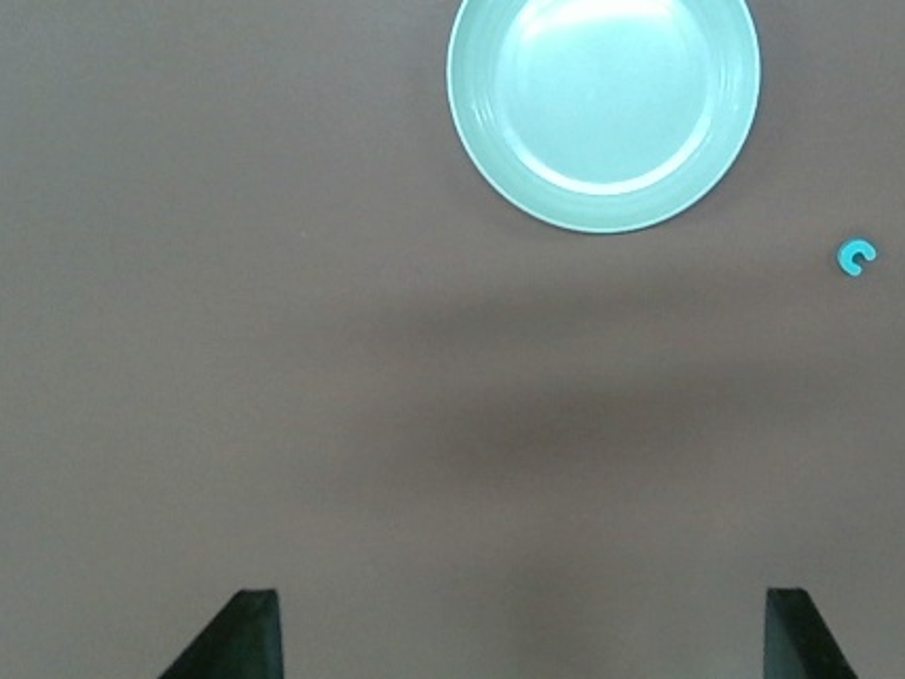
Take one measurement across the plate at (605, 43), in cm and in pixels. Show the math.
Actual size ≈ 19.5 cm
Edge pixels: (449, 71), (758, 71)
Size in the image = 758 - 449 = 309 px
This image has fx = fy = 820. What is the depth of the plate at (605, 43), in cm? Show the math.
Depth = focal length * actual size / size in the image = 820 * 19.5 / 309 = 51.7 cm
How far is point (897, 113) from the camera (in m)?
0.545
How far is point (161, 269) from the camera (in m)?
0.571
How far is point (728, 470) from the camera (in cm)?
60.7
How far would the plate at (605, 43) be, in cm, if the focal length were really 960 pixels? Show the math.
Depth = focal length * actual size / size in the image = 960 * 19.5 / 309 = 60.6 cm
